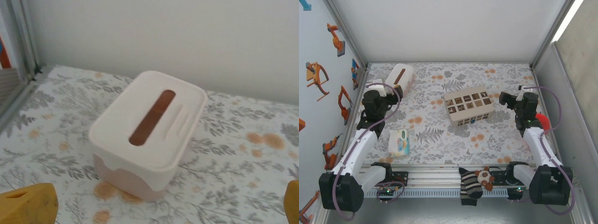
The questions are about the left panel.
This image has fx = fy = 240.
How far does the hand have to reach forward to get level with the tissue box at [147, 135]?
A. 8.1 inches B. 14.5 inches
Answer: A. 8.1 inches
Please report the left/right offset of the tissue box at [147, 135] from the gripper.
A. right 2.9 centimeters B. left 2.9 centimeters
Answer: B. left 2.9 centimeters
